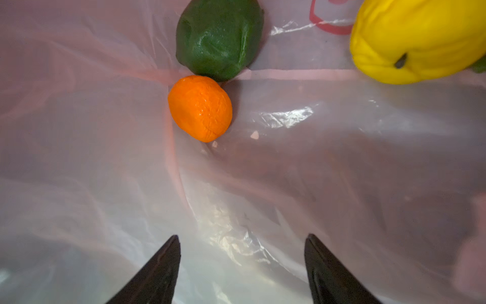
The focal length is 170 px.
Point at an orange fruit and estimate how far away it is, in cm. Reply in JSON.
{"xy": [200, 108], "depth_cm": 14.8}
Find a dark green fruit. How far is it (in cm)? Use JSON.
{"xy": [219, 39], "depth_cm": 14.1}
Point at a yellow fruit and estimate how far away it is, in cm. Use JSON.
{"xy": [418, 39], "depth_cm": 8.8}
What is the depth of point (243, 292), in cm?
16.4
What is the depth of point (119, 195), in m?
0.25
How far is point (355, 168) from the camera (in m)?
0.14
